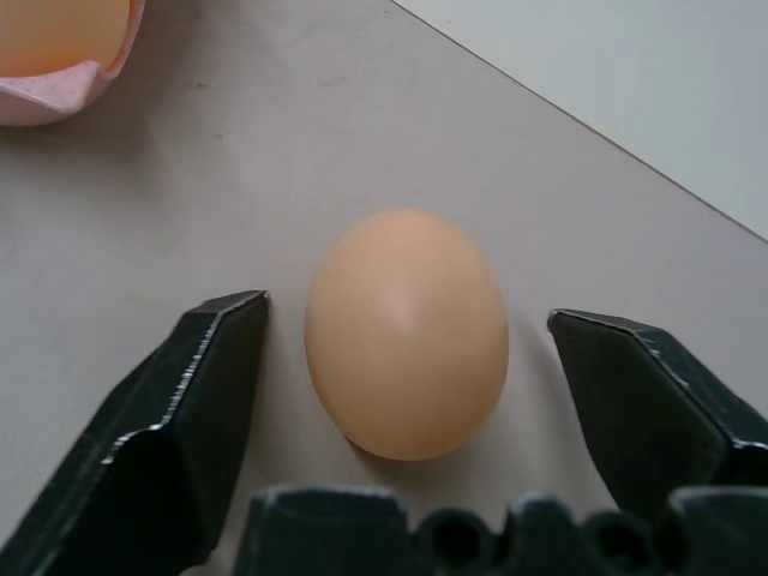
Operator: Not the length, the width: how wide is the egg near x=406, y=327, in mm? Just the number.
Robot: 38
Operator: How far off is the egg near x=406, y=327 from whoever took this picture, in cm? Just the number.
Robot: 7.9
